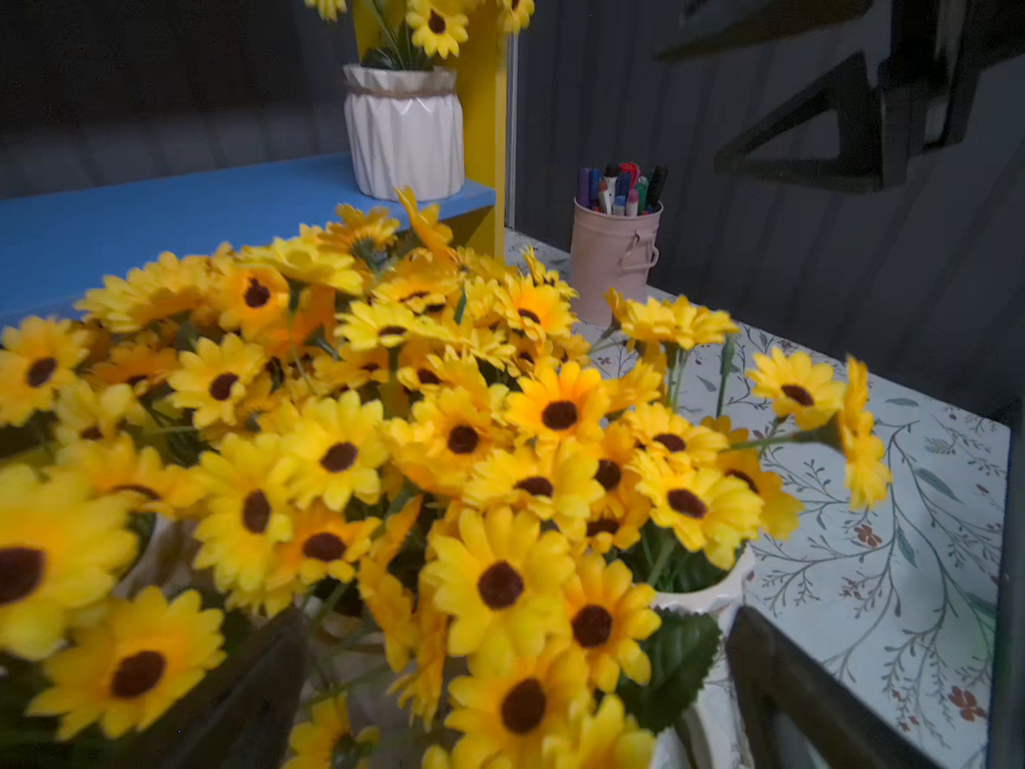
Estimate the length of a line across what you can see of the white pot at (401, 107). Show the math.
Real size ≈ 8.5 cm
Edge pixels: (348, 134), (462, 130)
Size in the image = √((462 − 348)² + (134 − 130)²) = 114 px
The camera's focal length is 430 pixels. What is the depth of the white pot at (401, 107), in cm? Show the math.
Depth = focal length × real size / size in the image = 430 × 8.5 / 114 = 32.1 cm
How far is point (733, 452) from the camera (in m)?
0.150
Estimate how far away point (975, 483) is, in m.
0.332
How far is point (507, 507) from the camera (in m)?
0.112
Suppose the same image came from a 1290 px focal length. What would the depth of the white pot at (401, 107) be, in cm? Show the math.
Depth = focal length × real size / size in the image = 1290 × 8.5 / 114 = 96.2 cm
